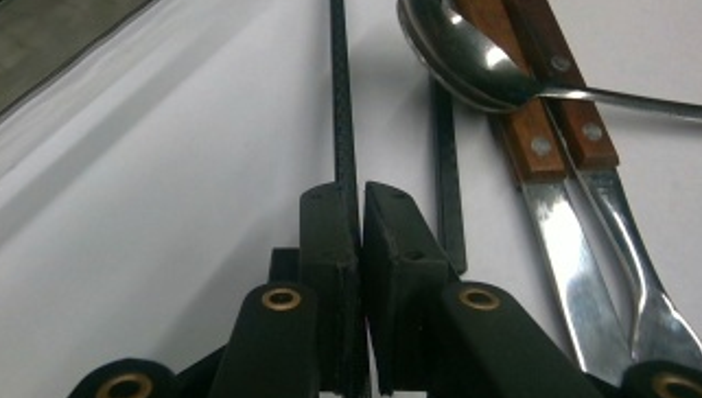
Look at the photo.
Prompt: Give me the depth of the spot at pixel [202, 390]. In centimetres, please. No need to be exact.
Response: 6

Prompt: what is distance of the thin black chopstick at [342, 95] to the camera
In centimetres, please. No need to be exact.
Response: 15

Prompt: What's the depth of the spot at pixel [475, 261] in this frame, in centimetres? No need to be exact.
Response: 14

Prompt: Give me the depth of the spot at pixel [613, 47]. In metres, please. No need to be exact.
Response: 0.18

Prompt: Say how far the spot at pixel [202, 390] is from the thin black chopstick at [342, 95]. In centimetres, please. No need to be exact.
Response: 11

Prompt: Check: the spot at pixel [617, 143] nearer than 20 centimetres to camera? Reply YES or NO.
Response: YES

